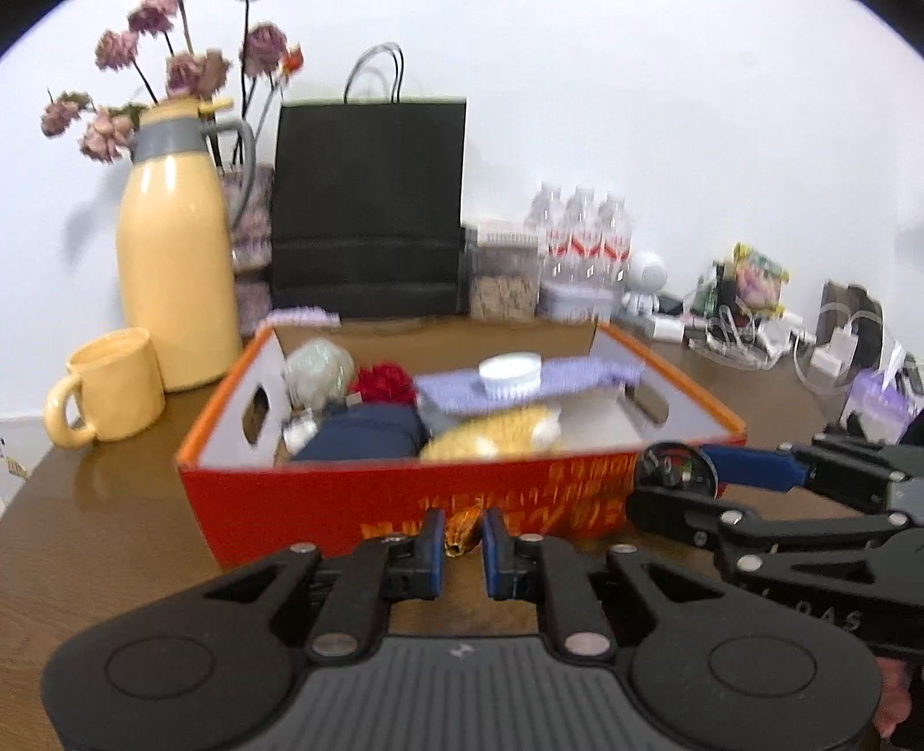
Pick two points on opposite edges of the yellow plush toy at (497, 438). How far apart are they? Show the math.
Physical size: about 8.5 cm
Opposite edges: (420, 456), (559, 424)
Apparent size = sqrt((559 - 420)^2 + (456 - 424)^2) = 143 px
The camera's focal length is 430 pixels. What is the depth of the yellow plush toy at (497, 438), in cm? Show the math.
Distance from the camera = focal length * physical size / apparent size = 430 * 8.5 / 143 = 25.6 cm
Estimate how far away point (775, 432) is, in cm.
38.7
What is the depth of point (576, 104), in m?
0.56
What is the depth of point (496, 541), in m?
0.11
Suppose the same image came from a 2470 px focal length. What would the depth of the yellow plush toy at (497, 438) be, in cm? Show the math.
Distance from the camera = focal length * physical size / apparent size = 2470 * 8.5 / 143 = 146.8 cm
